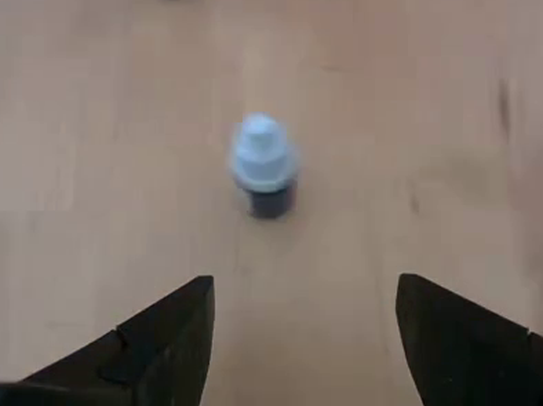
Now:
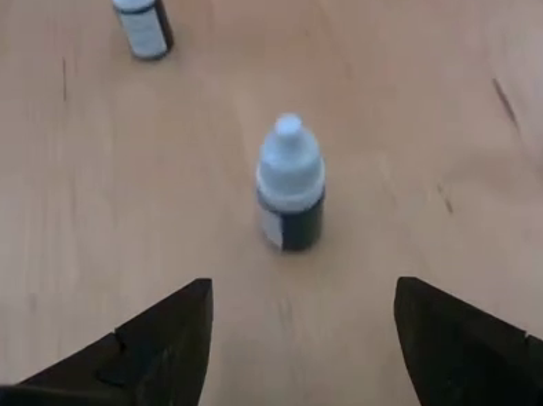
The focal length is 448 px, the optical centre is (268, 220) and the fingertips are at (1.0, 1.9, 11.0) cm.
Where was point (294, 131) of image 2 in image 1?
[262, 131]
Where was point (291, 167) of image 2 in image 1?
[259, 160]
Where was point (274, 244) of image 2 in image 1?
[248, 211]
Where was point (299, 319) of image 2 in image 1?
[264, 278]
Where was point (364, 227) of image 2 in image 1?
[333, 207]
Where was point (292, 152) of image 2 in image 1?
[263, 145]
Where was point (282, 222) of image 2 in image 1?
[252, 198]
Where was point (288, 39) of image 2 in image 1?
out of view
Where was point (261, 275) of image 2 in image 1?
[233, 235]
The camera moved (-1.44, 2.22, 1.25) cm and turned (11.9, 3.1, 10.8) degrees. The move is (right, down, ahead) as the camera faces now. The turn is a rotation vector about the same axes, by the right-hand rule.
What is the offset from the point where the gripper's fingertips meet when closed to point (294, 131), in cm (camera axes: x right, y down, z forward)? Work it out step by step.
Same point in image 1: (262, 131)
Lens distortion: small
Without the rotation = (262, 131) rotated by (-11.9, -3.1, -10.8) degrees = (230, 229)
Shift in y = 229 − 131 = 98 px
Pixels from centre = 229 − 220 = 9 px
Depth = (focal length × move down − pixels from centre × move ahead) ÷ shift = (448 × 2.22 − 9 × 1.25) ÷ 98 = (994.56 − 11.25) ÷ 98 = 983.31 ÷ 98 = 10.0 cm
Right of the camera = (x − centre x) × depth ÷ focal length = (294 − 268) × 10.0 ÷ 448 = 0.6 cm
Down from the camera = (y − centre y) × depth ÷ focal length = (131 − 220) × 10.0 ÷ 448 = -2.0 cm
Offset = (right, down, depth) − fingertips = (0.6, -2.0, 10.0) − (1.0, 1.9, 11.0) = (-0.4, -3.9, -1.0) cm
Would the fingertips close on that exact spot? no
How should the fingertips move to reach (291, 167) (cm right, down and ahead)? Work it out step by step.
Same point in image 1: (259, 160)
Lens distortion: small
Without the rotation = (259, 160) rotated by (-11.9, -3.1, -10.8) degrees = (233, 258)
Shift in y = 258 − 167 = 91 px
Pixels from centre = 258 − 220 = 38 px
Depth = (focal length × move down − pixels from centre × move ahead) ÷ shift = (448 × 2.22 − 38 × 1.25) ÷ 91 = (994.56 − 47.5) ÷ 91 = 947.06 ÷ 91 = 10.4 cm
Right of the camera = (x − centre x) × depth ÷ focal length = (291 − 268) × 10.4 ÷ 448 = 0.5 cm
Down from the camera = (y − centre y) × depth ÷ focal length = (167 − 220) × 10.4 ÷ 448 = -1.2 cm
Offset = (right, down, depth) − fingertips = (0.5, -1.2, 10.4) − (1.0, 1.9, 11.0) = (-0.5, -3.1, -0.6) cm
Would the fingertips close on that exact spot? no
